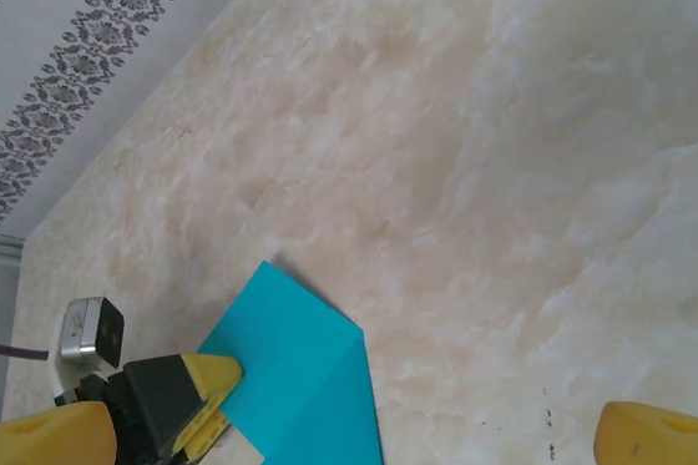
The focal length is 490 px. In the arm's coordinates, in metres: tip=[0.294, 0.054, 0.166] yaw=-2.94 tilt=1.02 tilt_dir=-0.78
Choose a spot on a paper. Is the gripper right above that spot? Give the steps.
Paper: at (304, 388)
Where the gripper would land: (606, 419)
Error right in the image ~ -0.167 m
Error up in the image ~ 0.018 m
Image right, in the arm's axes = (cos(yaw), sin(yaw)) = (cos(-2.94), sin(-2.94)) = (-0.980, -0.200)
Image up, in the arm's axes = (-sin(yaw), cos(yaw)) = (0.200, -0.980)
Move = error right * image right + error up * image up = -0.167 * (-0.980, -0.200) + 0.018 * (0.200, -0.980) = (0.167, 0.016) m
New position = tip + move = (0.294, 0.054) + (0.167, 0.016) = (0.461, 0.070) m
Length of the move = sqrt(0.167**2 + 0.016**2) = 0.168 m
Lined up (within 0.02 m)? 0.168 >= 0.02, so no
